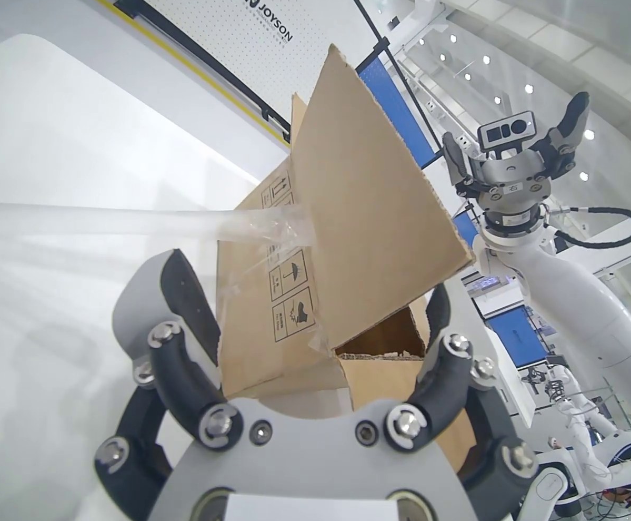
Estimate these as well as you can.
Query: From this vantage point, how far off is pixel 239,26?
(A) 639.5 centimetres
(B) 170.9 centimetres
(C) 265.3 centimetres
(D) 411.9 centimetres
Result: (B)
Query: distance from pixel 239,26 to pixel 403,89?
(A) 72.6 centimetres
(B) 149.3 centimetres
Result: (B)
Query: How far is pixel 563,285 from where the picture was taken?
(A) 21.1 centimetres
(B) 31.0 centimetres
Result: (B)
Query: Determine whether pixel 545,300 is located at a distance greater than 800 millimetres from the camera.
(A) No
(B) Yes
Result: (A)
